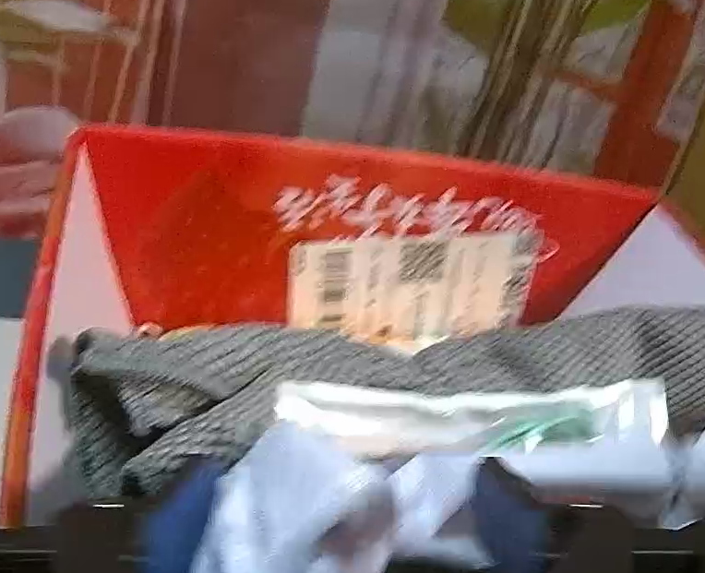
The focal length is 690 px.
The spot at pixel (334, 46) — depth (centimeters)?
About 51.8 centimeters from the camera.
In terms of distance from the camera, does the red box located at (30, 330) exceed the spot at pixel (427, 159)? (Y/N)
N
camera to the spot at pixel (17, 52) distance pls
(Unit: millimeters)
Somewhere near 448 millimeters.
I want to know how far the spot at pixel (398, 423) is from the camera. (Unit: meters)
Roughly 0.225 meters from the viewpoint.
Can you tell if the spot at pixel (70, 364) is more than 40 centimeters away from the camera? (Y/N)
N
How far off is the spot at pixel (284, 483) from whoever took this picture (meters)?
It's roughly 0.131 meters from the lens.
